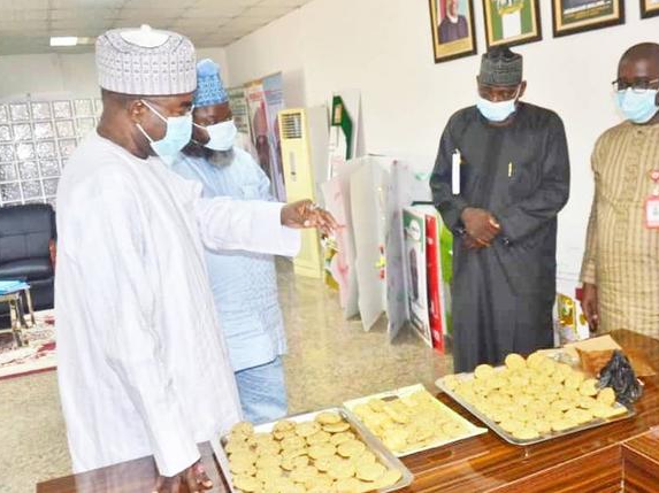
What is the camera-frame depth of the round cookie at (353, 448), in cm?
119.8
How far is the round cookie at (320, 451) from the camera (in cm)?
120.0
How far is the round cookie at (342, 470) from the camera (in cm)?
112.7
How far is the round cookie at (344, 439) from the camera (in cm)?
125.5
